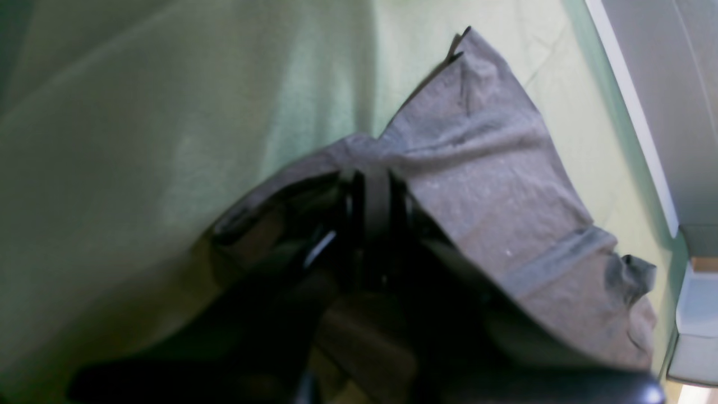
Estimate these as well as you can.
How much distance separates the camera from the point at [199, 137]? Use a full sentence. The z-distance from the camera to the point at [199, 137] is 184 millimetres.
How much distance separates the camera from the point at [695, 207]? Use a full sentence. The z-distance from the camera to the point at [695, 207] is 603 millimetres.
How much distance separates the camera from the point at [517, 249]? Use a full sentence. The z-distance from the camera to the point at [517, 249] is 331 millimetres.
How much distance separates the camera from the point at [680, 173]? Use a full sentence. The z-distance from the camera to the point at [680, 173] is 582 millimetres.
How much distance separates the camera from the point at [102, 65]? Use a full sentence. The z-distance from the camera to the point at [102, 65] is 163 millimetres.
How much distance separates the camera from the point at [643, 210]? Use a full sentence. The z-distance from the camera to the point at [643, 210] is 524 millimetres.
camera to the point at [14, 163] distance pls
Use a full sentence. The distance from the camera to the point at [14, 163] is 143 millimetres.
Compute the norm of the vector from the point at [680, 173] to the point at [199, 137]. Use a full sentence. A string stretched from the point at [680, 173] to the point at [199, 137] would measure 816 millimetres.
